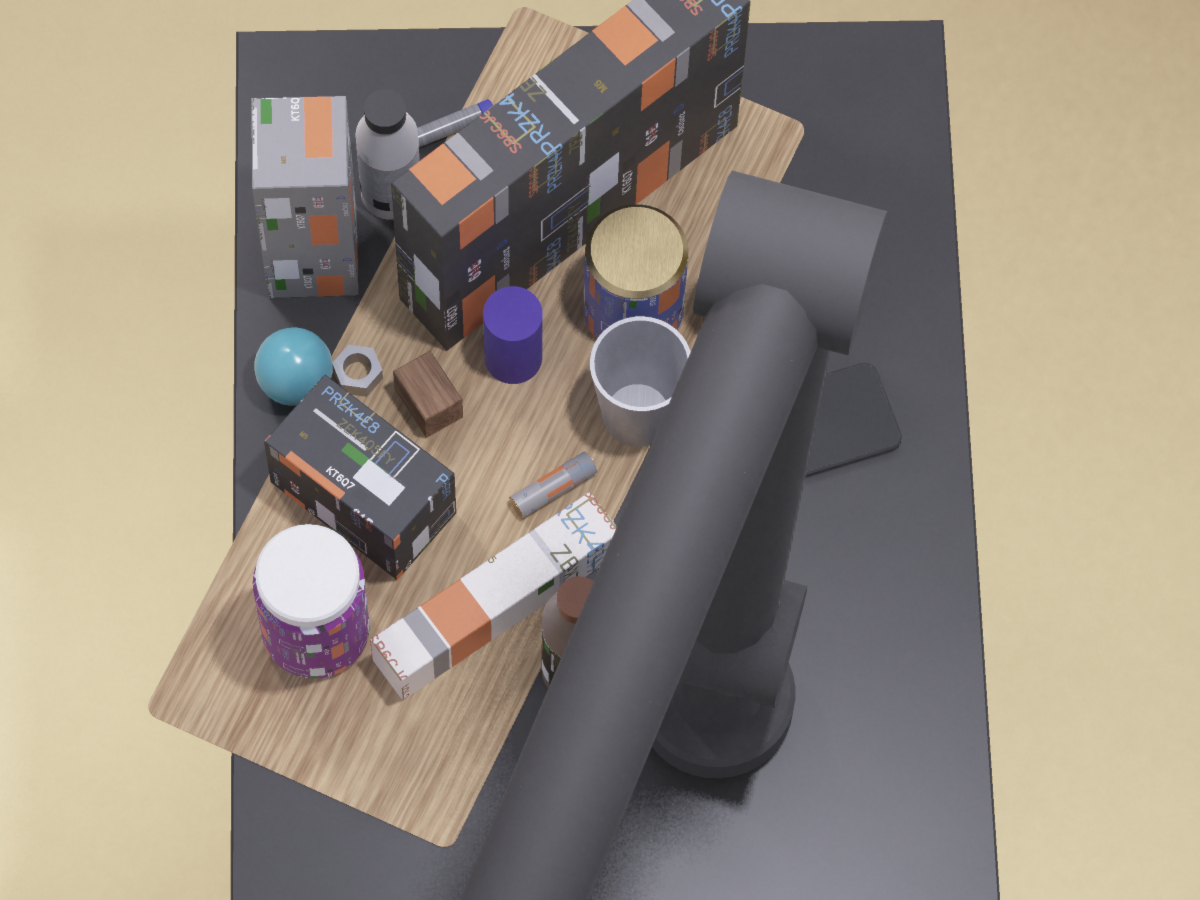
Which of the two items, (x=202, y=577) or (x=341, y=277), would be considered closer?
(x=341, y=277)

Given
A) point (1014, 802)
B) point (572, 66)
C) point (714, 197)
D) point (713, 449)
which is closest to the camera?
point (713, 449)

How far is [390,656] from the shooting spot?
9.400 ft

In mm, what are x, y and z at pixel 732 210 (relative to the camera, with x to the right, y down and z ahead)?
(75, -135, 2299)

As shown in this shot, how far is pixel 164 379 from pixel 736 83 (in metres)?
1.004

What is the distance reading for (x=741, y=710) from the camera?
9.268ft

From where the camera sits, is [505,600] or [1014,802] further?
[1014,802]

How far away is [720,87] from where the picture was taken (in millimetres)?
2978

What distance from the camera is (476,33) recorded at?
10.165ft

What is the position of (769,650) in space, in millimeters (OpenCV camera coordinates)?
(112, 133, 2707)

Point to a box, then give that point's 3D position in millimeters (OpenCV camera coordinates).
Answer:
(565,155), at (-24, -206, 2860)

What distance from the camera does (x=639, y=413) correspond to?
288.8 centimetres

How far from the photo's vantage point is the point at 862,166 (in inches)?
120.57

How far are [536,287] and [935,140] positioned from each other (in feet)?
1.064

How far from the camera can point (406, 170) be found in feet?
9.746

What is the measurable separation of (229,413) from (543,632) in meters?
1.067

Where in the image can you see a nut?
[353,357]

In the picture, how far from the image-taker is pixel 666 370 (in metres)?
2.953

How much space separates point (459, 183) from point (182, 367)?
106.1cm
